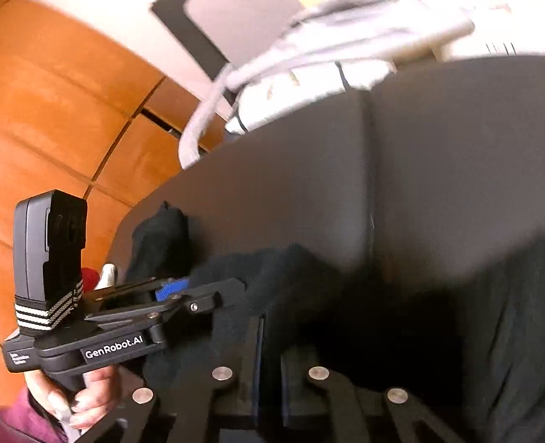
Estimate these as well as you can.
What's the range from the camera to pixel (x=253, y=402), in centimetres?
5.9 cm.

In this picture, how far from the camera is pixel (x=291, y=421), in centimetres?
5.6 cm.

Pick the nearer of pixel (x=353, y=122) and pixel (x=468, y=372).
Pixel (x=468, y=372).

